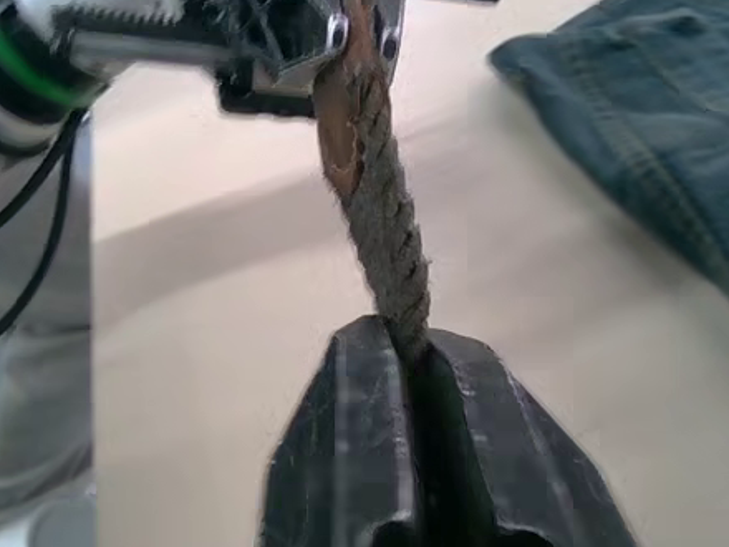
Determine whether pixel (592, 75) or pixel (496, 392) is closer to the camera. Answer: Pixel (496, 392), I think.
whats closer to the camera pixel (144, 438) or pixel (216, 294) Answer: Pixel (144, 438) is closer.
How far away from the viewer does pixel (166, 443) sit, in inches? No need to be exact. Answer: Looks like 11 inches.
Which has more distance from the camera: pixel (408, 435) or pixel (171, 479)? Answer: Pixel (171, 479), I'd say.
